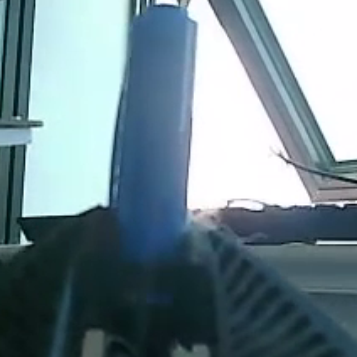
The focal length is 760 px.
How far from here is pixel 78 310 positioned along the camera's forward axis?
11.0 cm

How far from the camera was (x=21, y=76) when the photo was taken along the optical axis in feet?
2.581

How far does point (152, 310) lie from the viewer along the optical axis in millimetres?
119

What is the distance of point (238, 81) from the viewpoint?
904 millimetres

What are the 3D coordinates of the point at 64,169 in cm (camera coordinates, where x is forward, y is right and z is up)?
(79.2, -11.8, 1.0)

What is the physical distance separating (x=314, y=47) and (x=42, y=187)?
36.0 centimetres

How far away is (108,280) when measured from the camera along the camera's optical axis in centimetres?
11.9

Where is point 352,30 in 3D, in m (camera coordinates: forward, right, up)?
(0.853, 0.200, 0.168)

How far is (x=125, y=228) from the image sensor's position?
121mm

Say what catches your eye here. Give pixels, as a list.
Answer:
- marker [152, 110]

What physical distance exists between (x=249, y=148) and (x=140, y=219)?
0.791 m

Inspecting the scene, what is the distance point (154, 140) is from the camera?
12.1cm

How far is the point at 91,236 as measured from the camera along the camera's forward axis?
0.121 metres

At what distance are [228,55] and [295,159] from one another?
15.4cm
